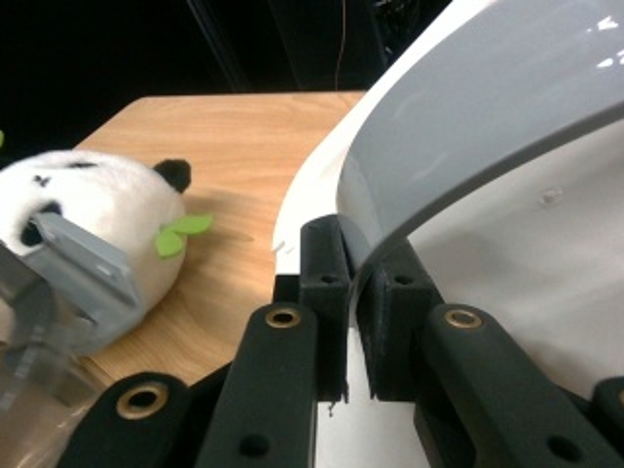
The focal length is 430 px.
how far the surface at [285, 65] from the surface at [110, 26]
Give it in inches.
Answer:
roughly 20.9 inches
At what distance from the camera does the surface at [219, 22] appear? Give it in inches.
Answer:
roughly 51.9 inches
How far are the surface at [201, 141] and the surface at [186, 65] from each other? Give it in inches.
Answer:
roughly 39.1 inches
What's the distance to the surface at [110, 26] from the camera position? Give it in inches.
Answer:
roughly 43.5 inches
Please give distance of the surface at [219, 22] from the surface at [10, 119]. Give it in inches.
Answer:
roughly 26.4 inches
How far back from the lens is the surface at [285, 65]? Give it in inches.
Answer:
roughly 54.9 inches
Which object lies further away from the lens, the surface at [186, 65] or the surface at [201, 141]?
Answer:
the surface at [186, 65]
